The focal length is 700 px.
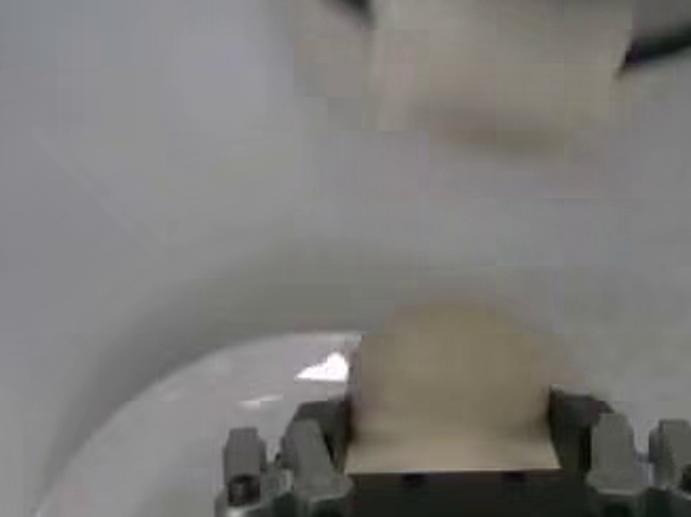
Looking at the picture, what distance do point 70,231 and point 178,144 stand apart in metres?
0.077

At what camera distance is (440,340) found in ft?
0.710

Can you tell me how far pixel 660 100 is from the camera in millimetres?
421

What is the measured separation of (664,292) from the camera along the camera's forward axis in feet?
1.329

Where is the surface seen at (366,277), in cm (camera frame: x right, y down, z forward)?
(1.3, 1.1, 40.8)

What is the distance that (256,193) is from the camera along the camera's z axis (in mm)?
415

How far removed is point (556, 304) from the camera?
1.328 ft

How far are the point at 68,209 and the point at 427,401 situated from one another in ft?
0.927

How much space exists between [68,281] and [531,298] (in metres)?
0.264

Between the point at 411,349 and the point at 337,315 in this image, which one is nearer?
the point at 411,349

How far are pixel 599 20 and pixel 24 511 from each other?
1.228 feet

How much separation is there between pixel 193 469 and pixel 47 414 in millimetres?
86

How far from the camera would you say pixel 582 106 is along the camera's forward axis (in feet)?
0.723

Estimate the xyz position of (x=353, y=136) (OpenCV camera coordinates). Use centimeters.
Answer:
(0.6, -7.3, 41.9)

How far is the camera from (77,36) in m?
0.428

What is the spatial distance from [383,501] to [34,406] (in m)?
0.300

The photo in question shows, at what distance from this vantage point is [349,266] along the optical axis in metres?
0.409

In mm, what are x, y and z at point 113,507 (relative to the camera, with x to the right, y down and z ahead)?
(-120, 130, 378)

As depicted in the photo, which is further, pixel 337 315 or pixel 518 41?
pixel 337 315

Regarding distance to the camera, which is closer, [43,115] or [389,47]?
[389,47]

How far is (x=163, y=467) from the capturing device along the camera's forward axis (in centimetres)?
38.2
